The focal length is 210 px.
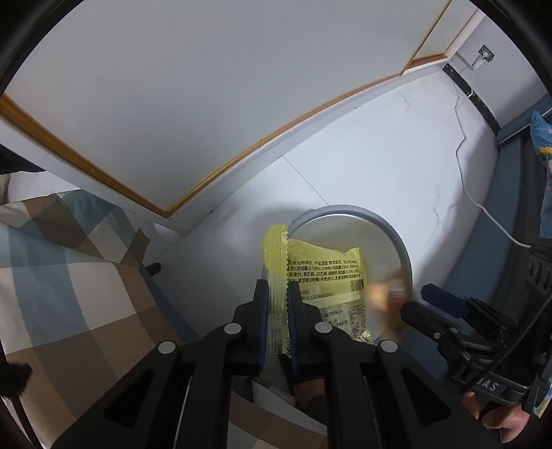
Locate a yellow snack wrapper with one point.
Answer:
(324, 266)

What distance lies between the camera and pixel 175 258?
1.498 feet

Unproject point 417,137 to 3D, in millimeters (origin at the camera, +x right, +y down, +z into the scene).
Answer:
(472, -324, 531)

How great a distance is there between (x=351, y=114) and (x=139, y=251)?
633 mm

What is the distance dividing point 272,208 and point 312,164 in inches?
5.95

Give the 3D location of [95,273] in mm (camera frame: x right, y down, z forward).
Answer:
(-177, 37, 151)

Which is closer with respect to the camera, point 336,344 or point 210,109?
point 336,344

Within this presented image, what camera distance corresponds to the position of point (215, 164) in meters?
0.350

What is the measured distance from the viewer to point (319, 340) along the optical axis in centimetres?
7.1

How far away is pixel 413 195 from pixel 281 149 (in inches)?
15.04

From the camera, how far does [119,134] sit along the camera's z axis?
0.151m

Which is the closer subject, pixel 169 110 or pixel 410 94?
pixel 169 110

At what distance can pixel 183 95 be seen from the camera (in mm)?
173

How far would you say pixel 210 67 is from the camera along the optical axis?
0.526ft

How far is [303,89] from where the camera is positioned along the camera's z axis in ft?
1.021

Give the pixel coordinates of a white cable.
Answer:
(488,213)

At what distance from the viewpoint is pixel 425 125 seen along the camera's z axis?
54.3 cm

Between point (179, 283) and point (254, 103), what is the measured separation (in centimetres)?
40.2

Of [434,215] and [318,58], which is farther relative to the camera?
[434,215]
